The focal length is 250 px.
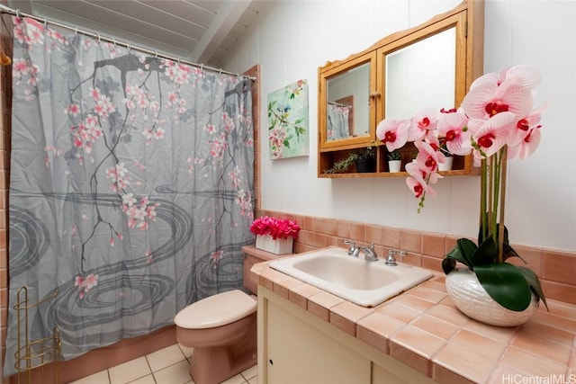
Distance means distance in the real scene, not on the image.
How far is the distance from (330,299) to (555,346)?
1.67 ft

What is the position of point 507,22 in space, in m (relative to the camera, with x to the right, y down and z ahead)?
(0.75, -0.58, 0.85)

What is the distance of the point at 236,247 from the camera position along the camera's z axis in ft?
6.38

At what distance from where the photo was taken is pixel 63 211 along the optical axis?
53.5 inches

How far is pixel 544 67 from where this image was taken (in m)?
0.77

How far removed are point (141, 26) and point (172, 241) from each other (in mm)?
1743

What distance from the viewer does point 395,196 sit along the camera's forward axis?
1150mm

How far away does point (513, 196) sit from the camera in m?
0.85

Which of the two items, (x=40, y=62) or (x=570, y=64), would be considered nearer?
(x=570, y=64)

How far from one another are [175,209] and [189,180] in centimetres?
22

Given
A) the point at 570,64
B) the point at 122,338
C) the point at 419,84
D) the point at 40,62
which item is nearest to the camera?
the point at 570,64

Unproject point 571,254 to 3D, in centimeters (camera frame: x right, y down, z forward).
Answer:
(84, 18, 74)

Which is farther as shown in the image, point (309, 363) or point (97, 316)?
point (97, 316)

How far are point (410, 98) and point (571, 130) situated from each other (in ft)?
1.61

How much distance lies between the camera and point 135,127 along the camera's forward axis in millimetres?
1552

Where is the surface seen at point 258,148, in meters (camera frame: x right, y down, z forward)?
(-0.24, -0.35, 2.03)

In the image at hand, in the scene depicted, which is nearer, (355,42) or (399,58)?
(399,58)

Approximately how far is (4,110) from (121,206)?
699 millimetres

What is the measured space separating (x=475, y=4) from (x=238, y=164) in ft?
5.15

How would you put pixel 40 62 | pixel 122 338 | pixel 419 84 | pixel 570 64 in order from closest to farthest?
pixel 570 64
pixel 419 84
pixel 40 62
pixel 122 338

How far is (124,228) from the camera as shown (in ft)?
5.04

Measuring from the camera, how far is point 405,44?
101cm

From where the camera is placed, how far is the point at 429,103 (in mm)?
982
